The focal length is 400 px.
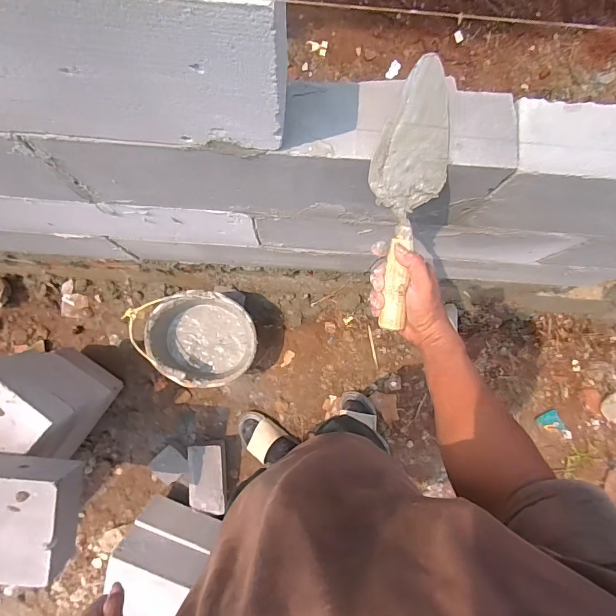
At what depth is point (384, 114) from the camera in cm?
47.3

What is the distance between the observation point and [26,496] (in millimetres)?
733

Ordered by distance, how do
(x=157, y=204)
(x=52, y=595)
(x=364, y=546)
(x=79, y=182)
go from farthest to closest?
(x=52, y=595) > (x=157, y=204) > (x=79, y=182) > (x=364, y=546)

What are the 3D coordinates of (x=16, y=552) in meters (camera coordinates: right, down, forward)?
(-0.538, 0.450, 0.739)

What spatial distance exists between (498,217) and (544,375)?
695mm

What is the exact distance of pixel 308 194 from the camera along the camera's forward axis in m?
0.594

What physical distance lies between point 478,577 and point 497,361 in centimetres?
105.0

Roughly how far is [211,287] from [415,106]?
879 mm

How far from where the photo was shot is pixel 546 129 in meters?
0.496

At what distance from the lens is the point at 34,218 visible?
0.756 meters

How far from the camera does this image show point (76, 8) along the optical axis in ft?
0.960

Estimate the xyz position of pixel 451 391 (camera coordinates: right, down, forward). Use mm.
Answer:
(153, 89, 426)

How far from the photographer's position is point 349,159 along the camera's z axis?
1.589 feet

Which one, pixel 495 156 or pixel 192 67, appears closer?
pixel 192 67

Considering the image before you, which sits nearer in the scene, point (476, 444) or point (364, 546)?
point (364, 546)

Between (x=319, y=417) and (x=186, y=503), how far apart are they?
0.457 m

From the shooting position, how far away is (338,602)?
0.243m

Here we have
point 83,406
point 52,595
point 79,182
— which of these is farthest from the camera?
point 52,595

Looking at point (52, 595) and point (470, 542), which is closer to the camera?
point (470, 542)

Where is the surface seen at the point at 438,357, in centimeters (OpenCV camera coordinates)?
(14.7, 5.6, 45.4)

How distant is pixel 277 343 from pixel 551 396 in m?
0.800

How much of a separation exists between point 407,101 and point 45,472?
847 mm

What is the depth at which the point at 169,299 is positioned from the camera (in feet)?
3.472
